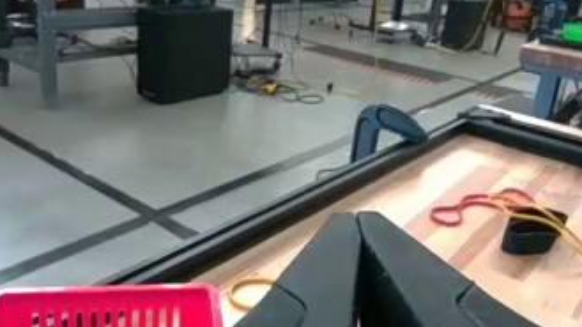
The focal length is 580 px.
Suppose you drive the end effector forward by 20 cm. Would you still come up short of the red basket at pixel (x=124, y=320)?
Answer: no
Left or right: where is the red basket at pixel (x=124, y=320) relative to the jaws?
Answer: left
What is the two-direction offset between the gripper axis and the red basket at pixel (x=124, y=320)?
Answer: 10.5 cm left and 13.2 cm down
